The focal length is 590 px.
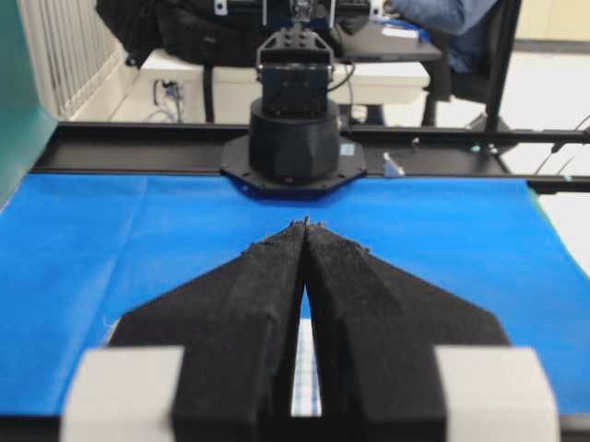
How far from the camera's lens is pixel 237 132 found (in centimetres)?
99.7

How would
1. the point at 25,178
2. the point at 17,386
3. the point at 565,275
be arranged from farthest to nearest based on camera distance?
the point at 25,178 > the point at 565,275 > the point at 17,386

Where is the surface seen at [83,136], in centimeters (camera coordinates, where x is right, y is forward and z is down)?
(-34.8, 101.4, -14.5)

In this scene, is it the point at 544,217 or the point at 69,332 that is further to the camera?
the point at 544,217

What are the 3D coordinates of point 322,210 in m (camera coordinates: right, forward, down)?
(0.050, 0.778, -0.013)

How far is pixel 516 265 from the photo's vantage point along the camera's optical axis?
0.66 metres

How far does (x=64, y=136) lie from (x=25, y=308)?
0.50 meters

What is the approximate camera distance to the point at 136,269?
0.65 meters

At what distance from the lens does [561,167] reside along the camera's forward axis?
928 mm

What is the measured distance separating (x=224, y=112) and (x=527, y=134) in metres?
0.90

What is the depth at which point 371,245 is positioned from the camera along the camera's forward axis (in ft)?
2.30

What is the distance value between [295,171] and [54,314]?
376 millimetres

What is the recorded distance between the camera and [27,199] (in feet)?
2.62

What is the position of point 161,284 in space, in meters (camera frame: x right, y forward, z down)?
(-0.132, 0.629, 0.069)

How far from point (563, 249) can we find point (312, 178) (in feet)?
1.09

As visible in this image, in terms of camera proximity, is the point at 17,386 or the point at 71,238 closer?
the point at 17,386

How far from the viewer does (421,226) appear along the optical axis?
0.74 metres

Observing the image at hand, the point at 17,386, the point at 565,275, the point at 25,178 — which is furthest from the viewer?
the point at 25,178

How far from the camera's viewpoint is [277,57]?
2.472ft

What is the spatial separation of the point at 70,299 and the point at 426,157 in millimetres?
600

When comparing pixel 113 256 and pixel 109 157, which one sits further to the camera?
pixel 109 157

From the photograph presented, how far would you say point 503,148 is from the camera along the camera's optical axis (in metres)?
0.99

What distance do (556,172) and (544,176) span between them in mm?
31
